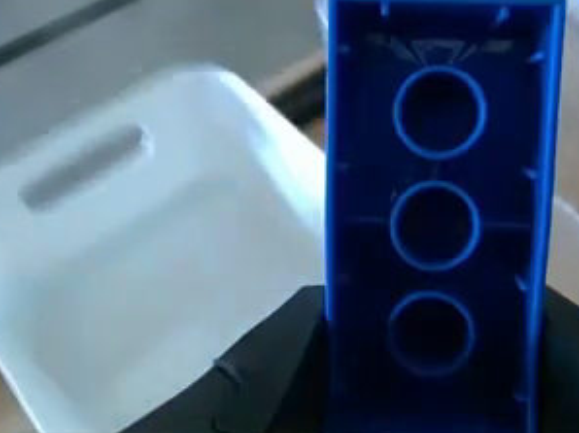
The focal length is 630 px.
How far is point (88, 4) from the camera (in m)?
1.768
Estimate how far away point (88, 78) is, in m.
1.608
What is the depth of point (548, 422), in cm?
8.4
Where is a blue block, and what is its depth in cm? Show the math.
Position in the image: (443, 57)
Endpoints: (328, 217), (549, 222)
Apparent size = √((549 − 328)² + (222 − 217)²) = 221 px
True size ≈ 3.1 cm
Distance from the camera = focal length × true size / apparent size = 630 × 3.1 / 221 = 8.8 cm
